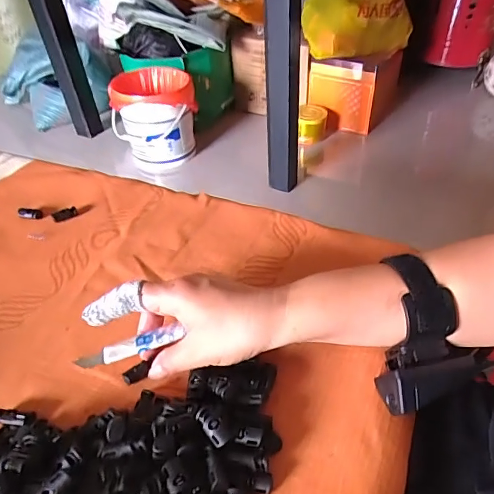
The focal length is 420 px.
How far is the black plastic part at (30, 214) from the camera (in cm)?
47.7
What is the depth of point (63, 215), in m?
0.469
